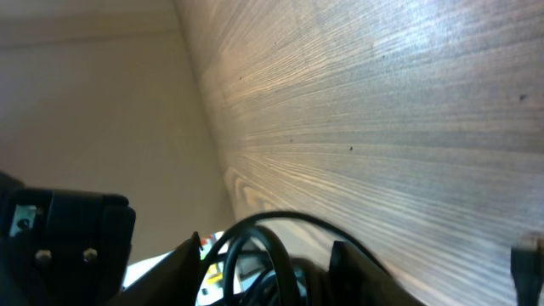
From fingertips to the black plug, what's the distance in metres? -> 0.192 meters.
